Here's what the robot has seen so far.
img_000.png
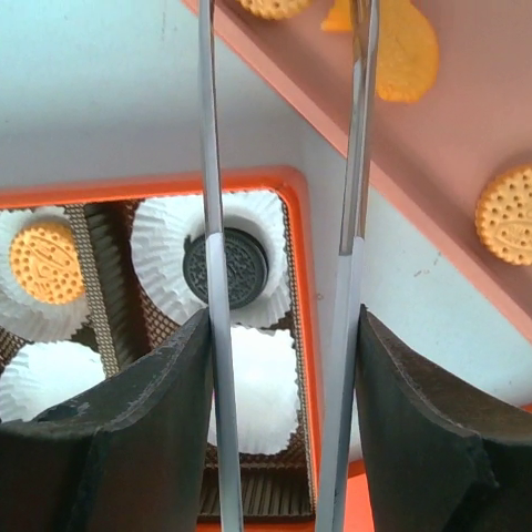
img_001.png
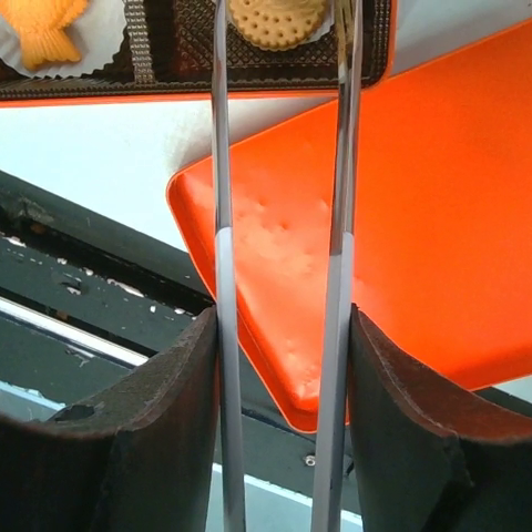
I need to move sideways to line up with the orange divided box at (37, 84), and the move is 11.7 cm to the left.
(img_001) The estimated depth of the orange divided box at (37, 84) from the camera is 22.3 cm.
